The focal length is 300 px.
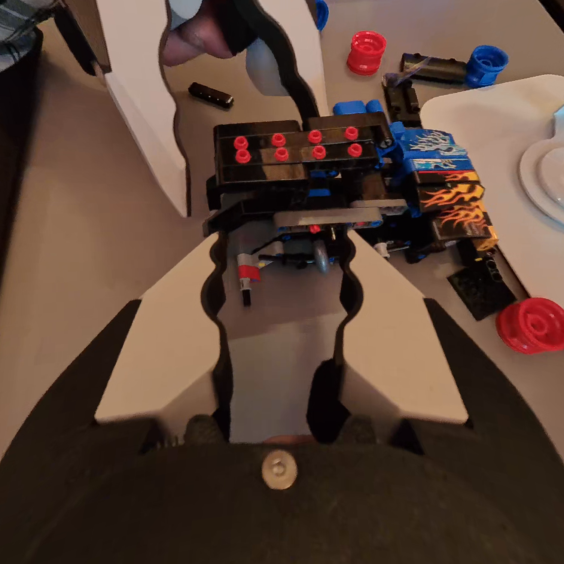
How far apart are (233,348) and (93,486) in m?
0.131

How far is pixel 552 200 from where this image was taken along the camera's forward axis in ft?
0.708

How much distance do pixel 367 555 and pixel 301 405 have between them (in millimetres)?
135

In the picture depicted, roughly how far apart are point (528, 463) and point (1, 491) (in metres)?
0.090

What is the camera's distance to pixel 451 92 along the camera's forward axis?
0.856 feet

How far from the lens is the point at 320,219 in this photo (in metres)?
0.136

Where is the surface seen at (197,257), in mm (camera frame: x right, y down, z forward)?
(-31, -9, 109)

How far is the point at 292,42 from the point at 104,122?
17.6cm

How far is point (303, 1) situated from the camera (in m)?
0.139

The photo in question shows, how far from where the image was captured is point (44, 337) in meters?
0.182

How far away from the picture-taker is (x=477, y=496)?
4.9 centimetres

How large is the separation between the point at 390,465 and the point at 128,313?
73 millimetres

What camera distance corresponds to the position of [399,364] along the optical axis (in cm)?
7.3

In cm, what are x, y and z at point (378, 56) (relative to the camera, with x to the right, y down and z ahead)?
(8.4, -19.8, 24.8)

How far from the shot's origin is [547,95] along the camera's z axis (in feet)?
0.842

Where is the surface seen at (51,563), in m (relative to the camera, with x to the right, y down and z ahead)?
(-0.030, 0.037, 0.043)

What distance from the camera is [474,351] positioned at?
0.076 meters

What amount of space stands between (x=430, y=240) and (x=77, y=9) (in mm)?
180
